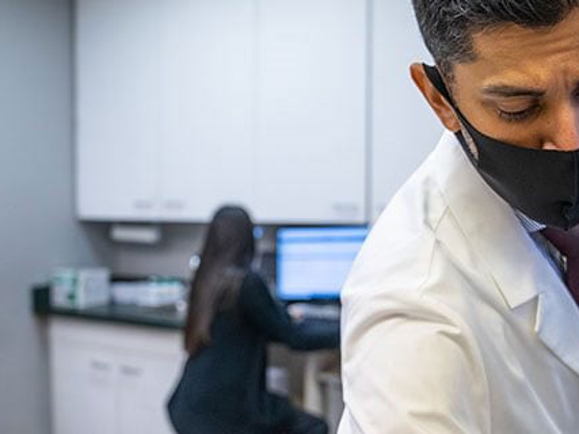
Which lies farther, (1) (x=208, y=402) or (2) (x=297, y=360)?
(2) (x=297, y=360)

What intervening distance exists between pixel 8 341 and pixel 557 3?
10.9ft

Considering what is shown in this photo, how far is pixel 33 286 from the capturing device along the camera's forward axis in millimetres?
3505

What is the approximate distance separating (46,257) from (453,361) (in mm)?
3219

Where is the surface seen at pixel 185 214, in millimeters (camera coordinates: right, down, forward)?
(-494, -10, 3353)

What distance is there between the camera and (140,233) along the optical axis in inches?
145

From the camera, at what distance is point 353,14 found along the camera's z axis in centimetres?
288

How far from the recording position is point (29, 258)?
137 inches

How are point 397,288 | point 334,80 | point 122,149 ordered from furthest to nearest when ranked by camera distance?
point 122,149 → point 334,80 → point 397,288

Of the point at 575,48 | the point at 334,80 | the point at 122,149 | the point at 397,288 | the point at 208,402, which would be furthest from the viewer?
the point at 122,149

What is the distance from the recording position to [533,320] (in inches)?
30.6

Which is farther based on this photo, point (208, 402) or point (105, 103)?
point (105, 103)

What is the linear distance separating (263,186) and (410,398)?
2546 mm

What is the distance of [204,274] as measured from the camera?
2424 millimetres

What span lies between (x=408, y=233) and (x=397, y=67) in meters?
2.07

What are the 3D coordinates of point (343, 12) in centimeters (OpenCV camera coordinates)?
(23, -86, 290)

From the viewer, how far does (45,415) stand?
3.56m

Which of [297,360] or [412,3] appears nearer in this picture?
[412,3]

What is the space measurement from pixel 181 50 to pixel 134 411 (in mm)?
1692

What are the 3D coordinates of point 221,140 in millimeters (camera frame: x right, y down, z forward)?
(-312, -357, 3256)

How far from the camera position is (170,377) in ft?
10.2

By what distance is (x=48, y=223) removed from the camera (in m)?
3.58

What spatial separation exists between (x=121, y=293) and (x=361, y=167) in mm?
1460
